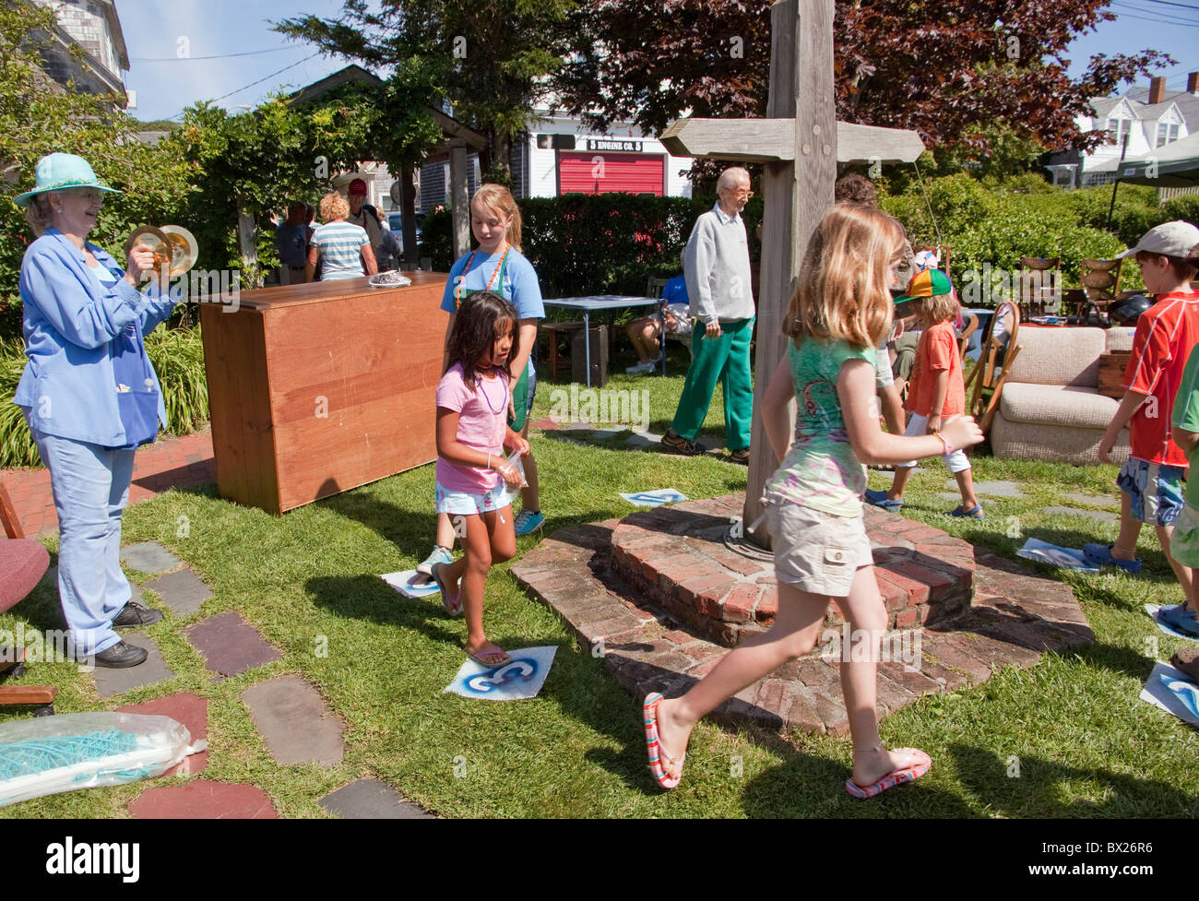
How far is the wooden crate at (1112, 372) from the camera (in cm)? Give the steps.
Endpoints: (1116, 350), (1109, 397)
True size ~ 35.7 cm
Size in pixels = sqrt((1116 - 1109)**2 + (397 - 350)**2) = 48 px
Focal length ~ 850 px
Depth = focal length * true size / size in pixels = 850 * 35.7 / 48 = 632.2 cm
